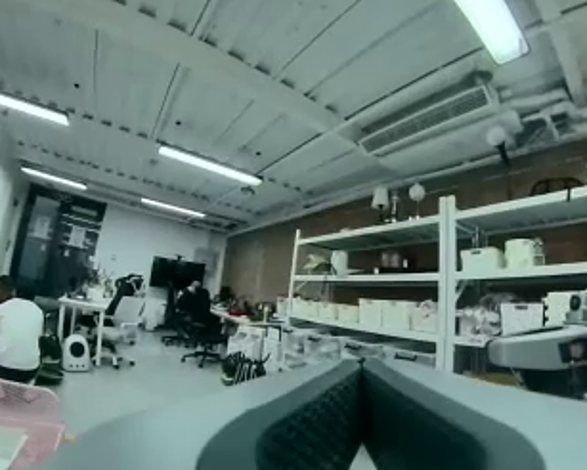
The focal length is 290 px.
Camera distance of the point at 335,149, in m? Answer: 3.172 meters.
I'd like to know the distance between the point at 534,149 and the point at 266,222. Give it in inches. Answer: 174.8 inches.
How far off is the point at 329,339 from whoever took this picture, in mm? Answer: 2431 millimeters.
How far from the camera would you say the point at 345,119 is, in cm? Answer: 256.9 centimeters.
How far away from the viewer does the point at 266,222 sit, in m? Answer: 5.464 meters.
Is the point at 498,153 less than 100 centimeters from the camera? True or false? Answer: False.
